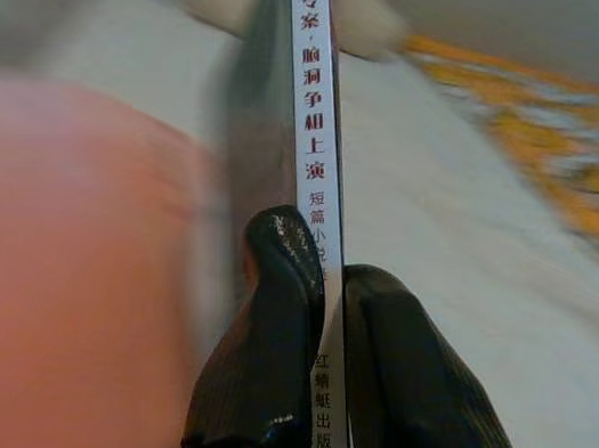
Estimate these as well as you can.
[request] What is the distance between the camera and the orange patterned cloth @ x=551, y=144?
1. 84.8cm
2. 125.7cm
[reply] 1
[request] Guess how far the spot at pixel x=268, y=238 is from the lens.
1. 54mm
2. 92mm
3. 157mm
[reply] 2
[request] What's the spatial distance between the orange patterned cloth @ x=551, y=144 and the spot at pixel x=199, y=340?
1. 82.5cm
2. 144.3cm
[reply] 1
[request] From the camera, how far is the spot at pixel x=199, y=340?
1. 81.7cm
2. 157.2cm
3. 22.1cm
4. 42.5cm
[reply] 3
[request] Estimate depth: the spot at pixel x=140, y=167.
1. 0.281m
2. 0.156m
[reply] 1
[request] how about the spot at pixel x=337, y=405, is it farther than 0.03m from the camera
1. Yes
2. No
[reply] 1
